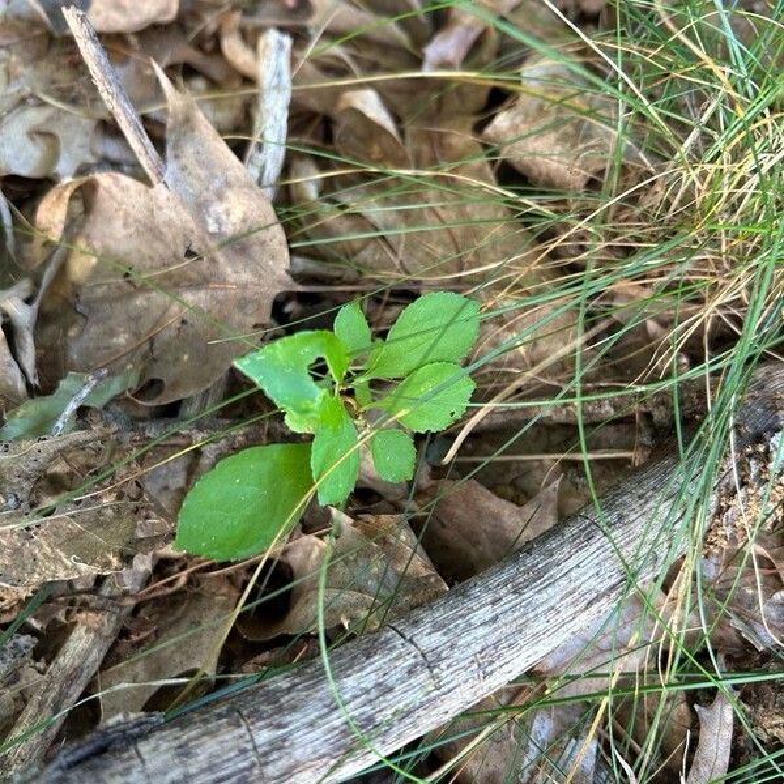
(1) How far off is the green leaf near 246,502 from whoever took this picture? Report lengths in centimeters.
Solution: 31 cm
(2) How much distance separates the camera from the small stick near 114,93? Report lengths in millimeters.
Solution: 351 mm
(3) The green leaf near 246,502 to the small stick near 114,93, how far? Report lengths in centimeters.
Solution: 12 cm
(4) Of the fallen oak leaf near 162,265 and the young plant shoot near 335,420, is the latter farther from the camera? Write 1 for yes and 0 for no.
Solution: 0
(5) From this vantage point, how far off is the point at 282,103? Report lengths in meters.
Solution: 0.38 m
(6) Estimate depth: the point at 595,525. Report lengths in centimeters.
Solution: 32 cm
